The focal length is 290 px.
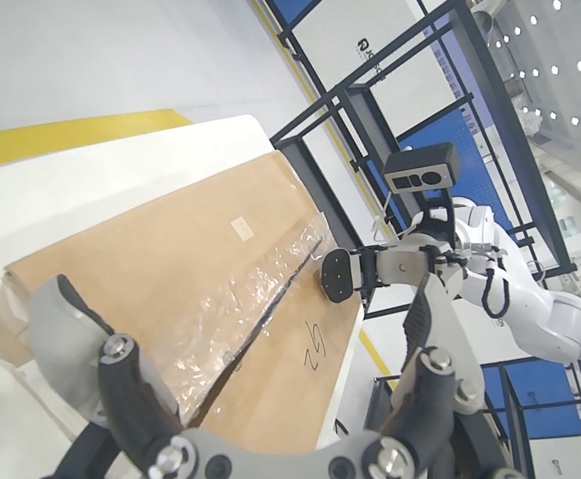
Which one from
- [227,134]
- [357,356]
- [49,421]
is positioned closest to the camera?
[49,421]

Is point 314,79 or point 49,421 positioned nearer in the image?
point 49,421

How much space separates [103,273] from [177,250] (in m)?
0.049

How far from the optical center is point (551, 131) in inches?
181.66

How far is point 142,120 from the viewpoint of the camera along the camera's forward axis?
1.240m

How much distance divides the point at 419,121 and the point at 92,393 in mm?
3107

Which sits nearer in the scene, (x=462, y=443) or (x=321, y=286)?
(x=462, y=443)

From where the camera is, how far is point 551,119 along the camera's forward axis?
179.02 inches

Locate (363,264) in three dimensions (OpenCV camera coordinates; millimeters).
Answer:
(83, 29, 332)

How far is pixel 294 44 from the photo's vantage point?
291.6cm

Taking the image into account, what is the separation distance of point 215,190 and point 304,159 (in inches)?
44.86

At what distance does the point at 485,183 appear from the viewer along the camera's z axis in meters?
2.656

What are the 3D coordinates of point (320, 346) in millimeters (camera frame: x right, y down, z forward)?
(30, 106, 280)

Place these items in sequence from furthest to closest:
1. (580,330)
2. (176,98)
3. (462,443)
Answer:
1. (176,98)
2. (580,330)
3. (462,443)

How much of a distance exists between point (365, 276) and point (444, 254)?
8.5 cm

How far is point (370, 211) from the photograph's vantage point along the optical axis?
3079 millimetres

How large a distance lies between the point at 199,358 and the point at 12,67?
1297mm

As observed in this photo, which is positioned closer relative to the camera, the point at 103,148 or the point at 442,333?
the point at 442,333

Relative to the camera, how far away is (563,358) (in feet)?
1.438

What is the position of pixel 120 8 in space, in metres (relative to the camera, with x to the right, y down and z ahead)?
(-0.823, -1.124, 1.396)

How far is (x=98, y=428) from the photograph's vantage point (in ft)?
0.242

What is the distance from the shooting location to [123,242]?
0.567ft

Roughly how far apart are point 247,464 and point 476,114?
3.122 metres
